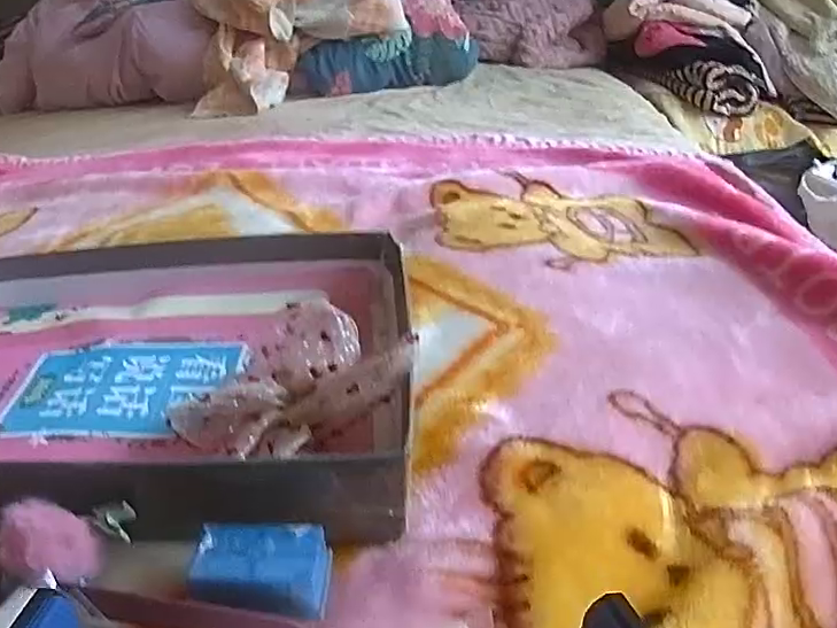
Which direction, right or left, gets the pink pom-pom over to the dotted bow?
right
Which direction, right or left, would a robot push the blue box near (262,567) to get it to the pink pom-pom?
left
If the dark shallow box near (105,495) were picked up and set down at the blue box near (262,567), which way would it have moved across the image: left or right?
right
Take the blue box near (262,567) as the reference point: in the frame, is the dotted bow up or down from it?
up
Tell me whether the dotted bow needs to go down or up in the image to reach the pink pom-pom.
down
